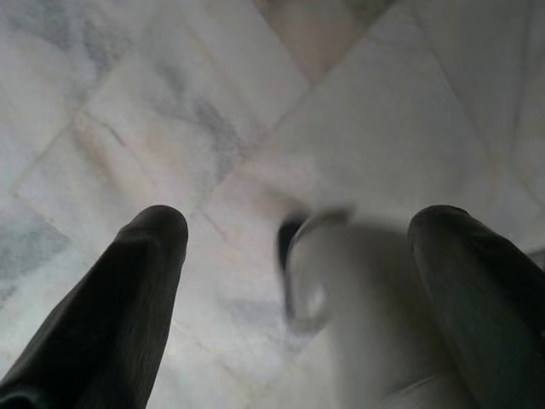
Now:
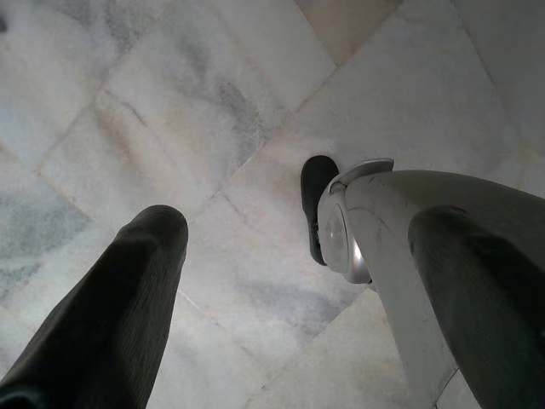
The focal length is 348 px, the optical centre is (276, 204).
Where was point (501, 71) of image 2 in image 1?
[468, 89]
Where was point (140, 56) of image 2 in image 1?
[118, 78]
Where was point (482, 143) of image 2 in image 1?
[453, 158]
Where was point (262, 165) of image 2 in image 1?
[241, 183]
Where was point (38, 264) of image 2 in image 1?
[14, 287]
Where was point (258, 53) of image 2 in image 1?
[235, 74]
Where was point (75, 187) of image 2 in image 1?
[53, 207]
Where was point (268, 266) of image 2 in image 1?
[249, 283]
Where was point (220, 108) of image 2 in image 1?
[199, 128]
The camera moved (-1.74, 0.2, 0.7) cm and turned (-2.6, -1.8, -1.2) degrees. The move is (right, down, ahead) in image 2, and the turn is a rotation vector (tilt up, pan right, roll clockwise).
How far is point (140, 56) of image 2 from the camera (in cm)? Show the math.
In image 1: (118, 78)
Lens distortion: small
Without the rotation = (118, 78) rotated by (2.6, 1.8, 1.2) degrees = (131, 58)
Disparity in x = 131 - 140 = -9 px, too small to triangulate
Depth by eye ≈ 56.8 cm
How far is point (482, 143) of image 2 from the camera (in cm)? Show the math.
In image 1: (453, 158)
Lens distortion: small
Without the rotation = (453, 158) rotated by (2.6, 1.8, 1.2) degrees = (469, 145)
Disparity in x = 469 - 482 = -13 px
Pixels from centre = 469 - 276 = 193 px
Depth = (focal length * move right - pixels from centre * move ahead) / disparity = (348 * (-1.74) - 193 * 0.7) / (-13) = (-605.52 - 135.1) / (-13) = -740.62 / (-13) = 57.0 cm
